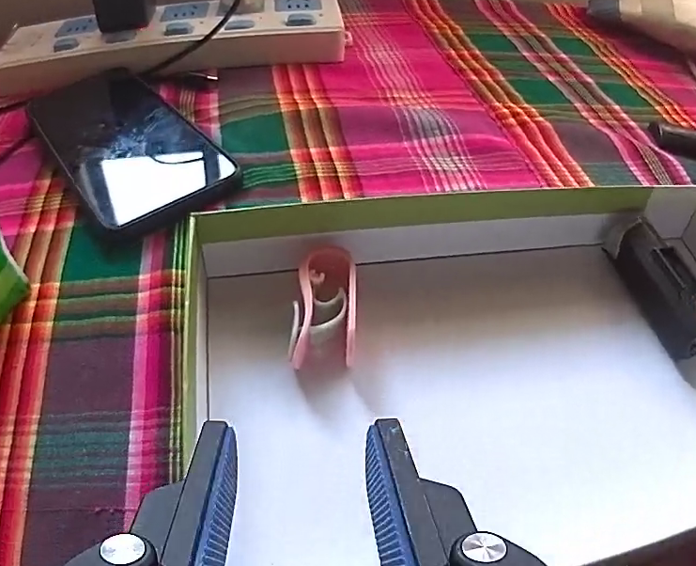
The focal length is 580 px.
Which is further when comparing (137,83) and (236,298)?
(137,83)

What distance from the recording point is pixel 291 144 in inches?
11.92

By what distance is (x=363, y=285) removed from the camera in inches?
9.27

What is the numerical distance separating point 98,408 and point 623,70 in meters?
0.44

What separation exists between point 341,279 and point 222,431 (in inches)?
4.40

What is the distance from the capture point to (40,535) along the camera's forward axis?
158mm

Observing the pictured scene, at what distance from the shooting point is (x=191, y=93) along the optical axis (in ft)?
1.13

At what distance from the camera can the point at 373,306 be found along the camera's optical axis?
0.23 m

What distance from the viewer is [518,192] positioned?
229 mm

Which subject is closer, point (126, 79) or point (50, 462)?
point (50, 462)

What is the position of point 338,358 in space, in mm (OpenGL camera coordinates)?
(-3, -28, -211)

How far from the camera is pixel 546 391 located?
0.672ft

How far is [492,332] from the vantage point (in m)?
0.22

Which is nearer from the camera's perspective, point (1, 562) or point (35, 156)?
point (1, 562)

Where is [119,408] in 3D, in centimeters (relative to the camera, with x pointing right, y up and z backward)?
(-8.2, -4.5, -19.4)

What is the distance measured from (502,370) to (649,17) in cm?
40.7

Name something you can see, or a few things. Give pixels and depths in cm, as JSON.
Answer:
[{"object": "phone", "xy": [133, 155], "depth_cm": 28.0}, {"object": "power strip", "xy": [169, 42], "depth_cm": 34.6}, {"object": "pink clip", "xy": [326, 307], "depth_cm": 21.2}]

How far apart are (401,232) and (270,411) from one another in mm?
90
